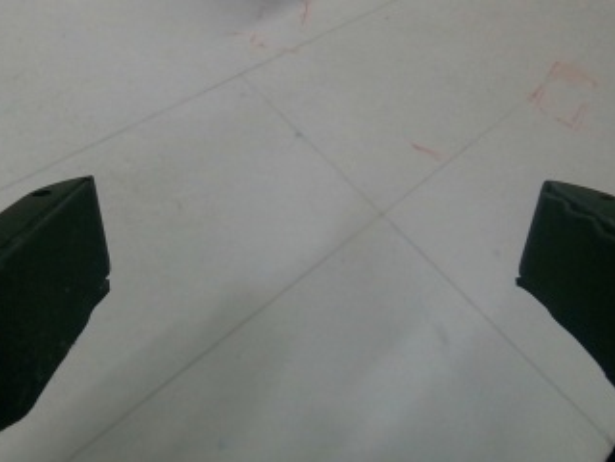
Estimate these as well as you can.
Could you tell me how far apart pixel (x=112, y=357) and pixel (x=398, y=385) really are in mm? 90 millimetres
Order pixel (x=27, y=33) and pixel (x=112, y=357) by distance to the camera: which is closest? pixel (x=112, y=357)
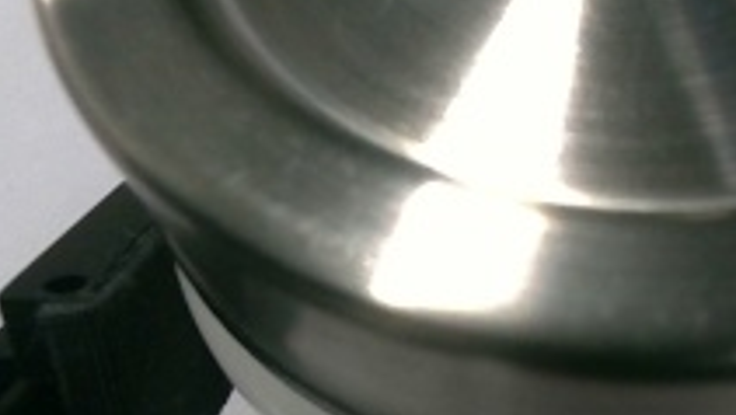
Could you tell me how far apart pixel (x=68, y=346) and pixel (x=113, y=406) really are in mm? 8 millimetres
Order pixel (x=36, y=47) and pixel (x=305, y=266) by distance to the camera: which is closest? pixel (x=305, y=266)
